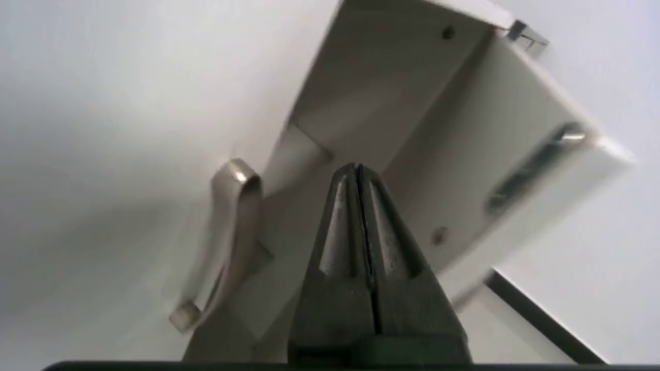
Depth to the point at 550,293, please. Approximately 33.6 inches.
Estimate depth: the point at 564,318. It's 33.3 inches away.
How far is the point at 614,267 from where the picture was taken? 30.5 inches, roughly.
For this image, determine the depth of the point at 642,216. Around 27.6 inches.
